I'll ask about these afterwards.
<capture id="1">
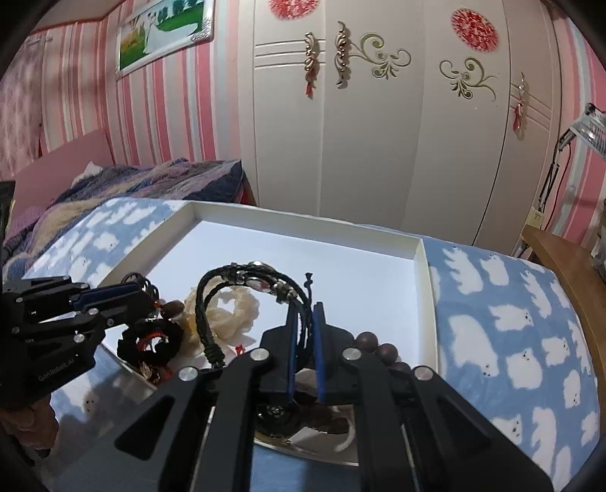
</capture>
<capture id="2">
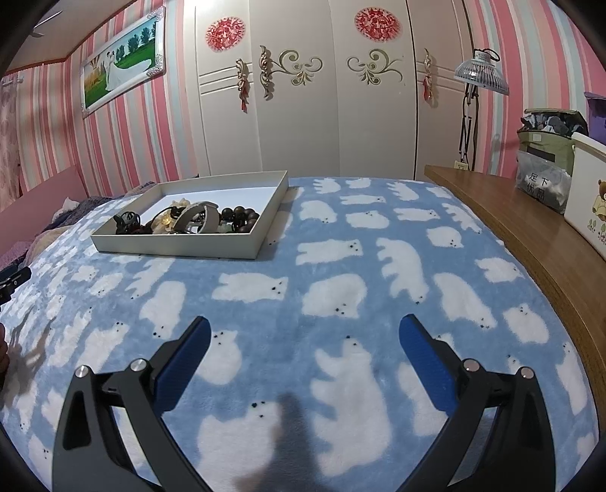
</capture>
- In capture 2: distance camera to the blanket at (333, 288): 211 mm
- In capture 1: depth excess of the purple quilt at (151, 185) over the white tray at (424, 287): 864 mm
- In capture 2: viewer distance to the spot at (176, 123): 1500 mm
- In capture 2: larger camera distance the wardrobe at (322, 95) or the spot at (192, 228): The wardrobe at (322, 95)
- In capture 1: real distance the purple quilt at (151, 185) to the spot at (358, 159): 1089 mm
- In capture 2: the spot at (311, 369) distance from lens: 145 mm
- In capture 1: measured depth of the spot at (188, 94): 1366 mm
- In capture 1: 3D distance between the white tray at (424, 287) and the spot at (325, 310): 101 mm
